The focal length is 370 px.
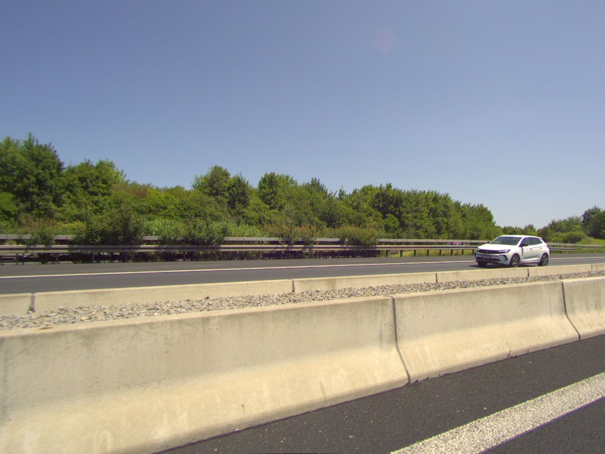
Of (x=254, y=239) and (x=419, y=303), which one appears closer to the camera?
(x=419, y=303)

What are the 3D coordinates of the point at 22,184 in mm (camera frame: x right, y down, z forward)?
(-26179, -3824, 34432)

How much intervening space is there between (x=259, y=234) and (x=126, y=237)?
275 inches

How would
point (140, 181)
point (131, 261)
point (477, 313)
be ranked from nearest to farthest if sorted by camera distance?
point (477, 313) → point (131, 261) → point (140, 181)

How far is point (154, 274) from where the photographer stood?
11.8 m

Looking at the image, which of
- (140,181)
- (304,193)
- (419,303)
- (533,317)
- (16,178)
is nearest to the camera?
(419,303)

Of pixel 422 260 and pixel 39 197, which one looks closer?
pixel 422 260

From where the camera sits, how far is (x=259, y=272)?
1307 centimetres

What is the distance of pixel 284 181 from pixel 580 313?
5908 centimetres

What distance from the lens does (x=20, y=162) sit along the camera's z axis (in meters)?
34.9

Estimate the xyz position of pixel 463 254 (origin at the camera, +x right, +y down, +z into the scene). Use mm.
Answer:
(10940, 1779, 25558)

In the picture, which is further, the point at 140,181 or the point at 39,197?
the point at 140,181

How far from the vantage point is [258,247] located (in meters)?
20.0

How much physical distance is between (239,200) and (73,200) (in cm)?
1915

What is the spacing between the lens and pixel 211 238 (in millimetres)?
18506

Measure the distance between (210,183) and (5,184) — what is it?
21084 mm

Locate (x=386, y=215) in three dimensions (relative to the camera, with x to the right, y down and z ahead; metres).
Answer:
(14.99, -1.91, 66.84)

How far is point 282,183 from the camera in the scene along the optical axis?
205ft

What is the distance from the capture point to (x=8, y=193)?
1333 inches

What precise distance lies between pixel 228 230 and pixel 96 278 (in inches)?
364

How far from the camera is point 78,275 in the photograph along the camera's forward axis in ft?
36.2

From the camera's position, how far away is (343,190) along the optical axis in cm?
6695

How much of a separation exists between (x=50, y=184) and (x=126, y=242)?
85.1 feet
